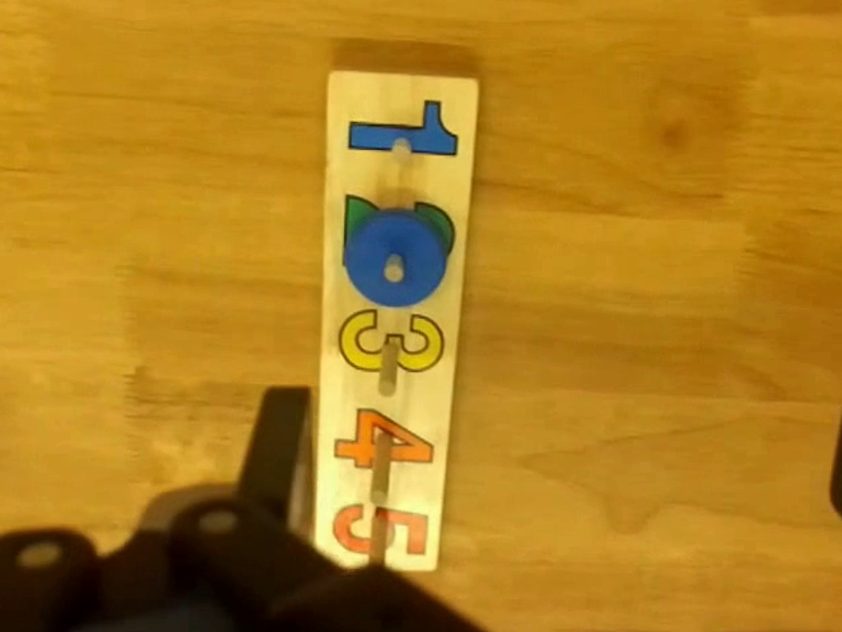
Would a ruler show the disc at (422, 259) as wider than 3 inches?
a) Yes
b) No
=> b)
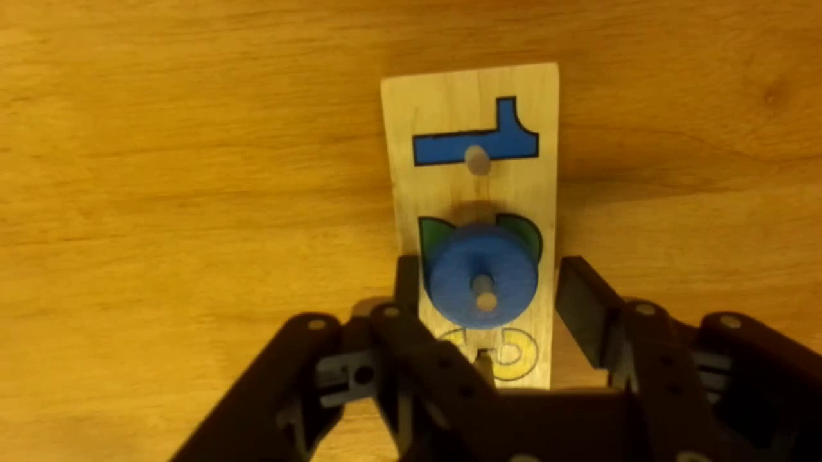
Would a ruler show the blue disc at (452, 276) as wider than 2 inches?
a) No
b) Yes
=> a)
